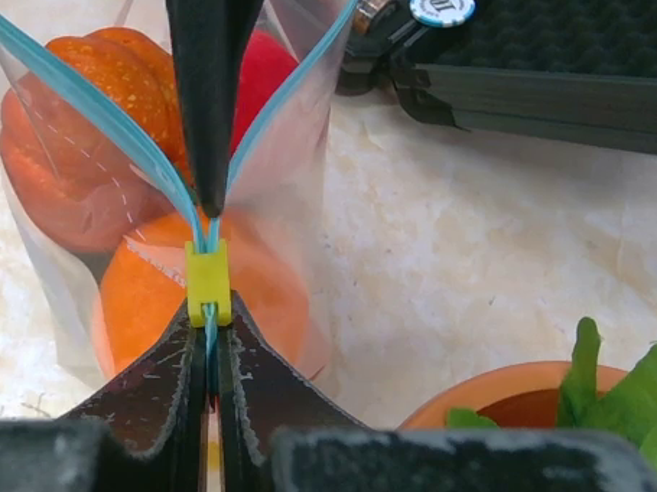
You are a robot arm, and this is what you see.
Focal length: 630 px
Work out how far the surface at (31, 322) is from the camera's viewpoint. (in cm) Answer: 33.4 cm
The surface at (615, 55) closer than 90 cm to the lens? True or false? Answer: true
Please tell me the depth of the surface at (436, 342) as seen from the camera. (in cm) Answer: 38.3 cm
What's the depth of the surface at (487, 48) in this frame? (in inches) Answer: 15.9 in
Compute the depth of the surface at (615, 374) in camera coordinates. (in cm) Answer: 20.4 cm
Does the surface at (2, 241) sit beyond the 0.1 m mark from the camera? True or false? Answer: true
